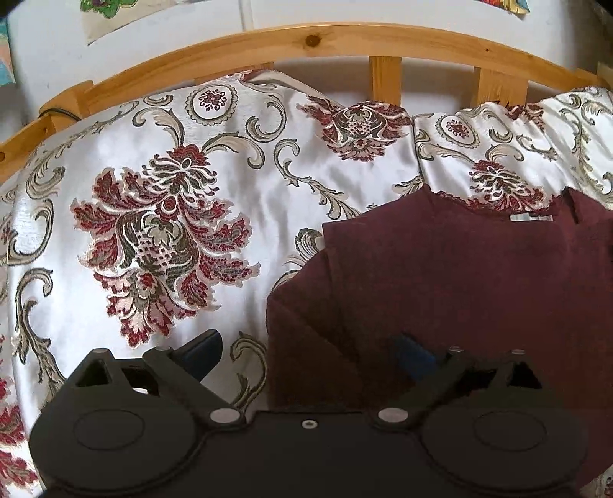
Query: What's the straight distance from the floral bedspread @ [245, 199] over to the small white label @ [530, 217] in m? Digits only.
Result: 0.285
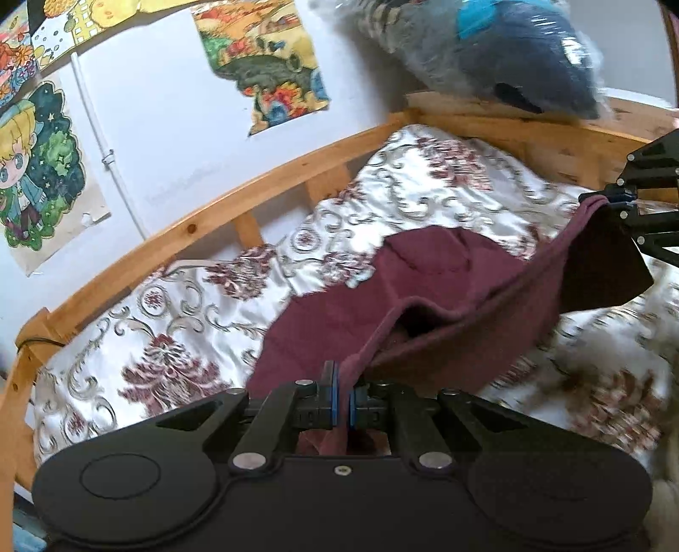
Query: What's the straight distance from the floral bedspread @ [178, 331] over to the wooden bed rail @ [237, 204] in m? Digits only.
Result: 0.290
